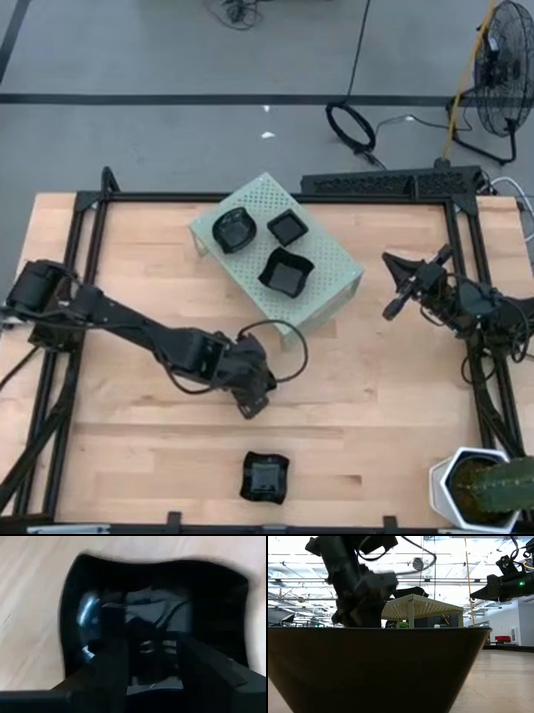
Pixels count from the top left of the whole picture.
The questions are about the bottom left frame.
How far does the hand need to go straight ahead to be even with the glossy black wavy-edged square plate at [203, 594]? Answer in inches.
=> The approach-axis offset between the TCP and the glossy black wavy-edged square plate at [203, 594] is 1.0 inches.
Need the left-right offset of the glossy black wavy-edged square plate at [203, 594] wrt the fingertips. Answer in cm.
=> For the fingers to line up with the glossy black wavy-edged square plate at [203, 594], the hand should shift 3.2 centimeters right.
